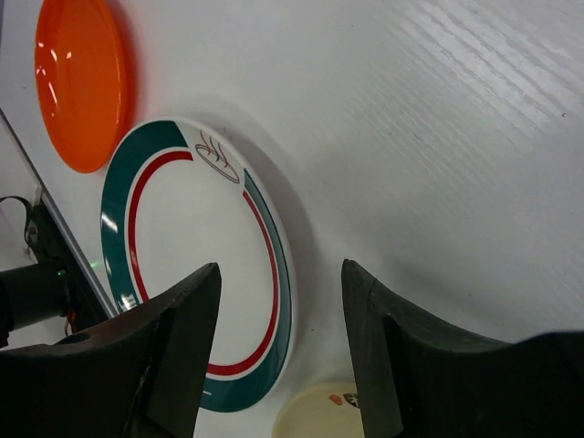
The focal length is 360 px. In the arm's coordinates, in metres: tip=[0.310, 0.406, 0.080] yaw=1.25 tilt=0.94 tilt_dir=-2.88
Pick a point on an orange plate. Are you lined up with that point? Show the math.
Orange plate: pixel (79, 64)
Going straight down, the gripper lands at: (339, 248)
Error right in the image ≈ -0.248 m
Error up in the image ≈ 0.135 m
Image right, in the arm's axes = (cos(yaw), sin(yaw)) = (cos(1.25), sin(1.25)) = (0.315, 0.949)
Image up, in the arm's axes = (-sin(yaw), cos(yaw)) = (-0.949, 0.315)
Move = error right · image right + error up · image up = -0.248 · (0.315, 0.949) + 0.135 · (-0.949, 0.315) = (-0.206, -0.193) m
Goal = tip + move = (0.310, 0.406) + (-0.206, -0.193) = (0.104, 0.213) m
Length of the move = √((-0.206)² + (-0.193)²) = 0.282 m
Lined up (within 0.02 m)? 0.282 ≥ 0.02, so no
